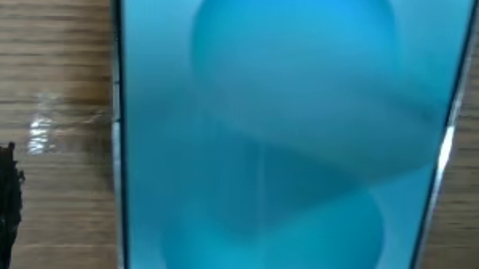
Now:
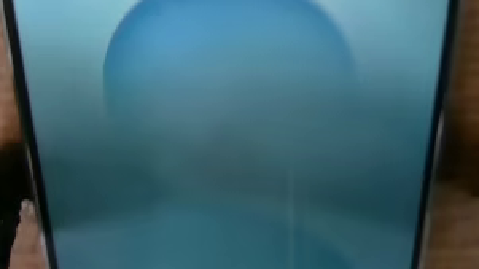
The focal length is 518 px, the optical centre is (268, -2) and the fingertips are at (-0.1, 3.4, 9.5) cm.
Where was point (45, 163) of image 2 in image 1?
[130, 105]
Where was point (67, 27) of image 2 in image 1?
out of view
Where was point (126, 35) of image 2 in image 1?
[214, 0]
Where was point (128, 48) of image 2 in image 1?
[214, 11]
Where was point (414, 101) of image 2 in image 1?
[441, 66]
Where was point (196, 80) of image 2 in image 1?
[268, 41]
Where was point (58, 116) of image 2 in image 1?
[148, 65]
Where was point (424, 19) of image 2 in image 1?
[455, 0]
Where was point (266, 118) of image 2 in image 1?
[321, 77]
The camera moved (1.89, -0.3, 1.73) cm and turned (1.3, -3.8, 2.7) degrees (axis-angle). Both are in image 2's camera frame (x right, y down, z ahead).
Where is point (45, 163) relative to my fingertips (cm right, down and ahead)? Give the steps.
Match in image 1: (130, 105)
Lens distortion: small
Corrected for the turn = (130, 105) rotated by (-1.3, 3.8, -2.7) degrees = (171, 121)
Disparity in x = 171 - 45 = 126 px
Pixels from centre = 171 - 268 = -97 px
Depth = (focal length * move right - pixels from centre * move ahead) / disparity = (518 * 1.89 - (-97) * 1.73) / 126 = (979.02 - (-167.81)) / 126 = 1146.83 / 126 = 9.1 cm
Right of the camera = (x - centre x) * depth / focal length = (45 - 268) * 9.1 / 518 = -3.9 cm
Down from the camera = (y - centre y) * depth / focal length = (163 - (-2)) * 9.1 / 518 = 2.9 cm
From the fingertips = (right, down, depth) - fingertips = (-3.9, 2.9, 9.1) - (-0.1, 3.4, 9.5) = (-3.8, -0.5, -0.4) cm
Would closing now pinch that exact spot? maybe
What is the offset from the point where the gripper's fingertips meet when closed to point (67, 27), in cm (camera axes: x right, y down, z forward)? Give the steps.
Match in image 1: out of view, so can't triangulate
Estimated depth ~ 8.1 cm
Right of the camera = (x - centre x) * depth / focal length = (67 - 268) * 8.1 / 518 = -3.1 cm
Down from the camera = (y - centre y) * depth / focal length = (27 - (-2)) * 8.1 / 518 = 0.5 cm
From the fingertips = (right, down, depth) - fingertips = (-3.1, 0.5, 8.1) - (-0.1, 3.4, 9.5) = (-3.0, -2.9, -1.4) cm
Would closing now pinch that exact spot? no
